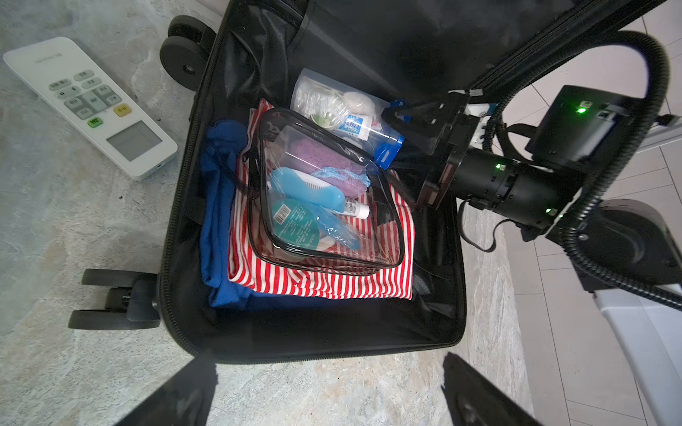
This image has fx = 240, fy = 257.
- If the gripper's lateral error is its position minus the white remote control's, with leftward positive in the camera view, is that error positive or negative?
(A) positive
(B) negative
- B
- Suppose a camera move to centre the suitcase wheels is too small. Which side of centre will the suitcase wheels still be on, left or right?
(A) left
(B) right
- A
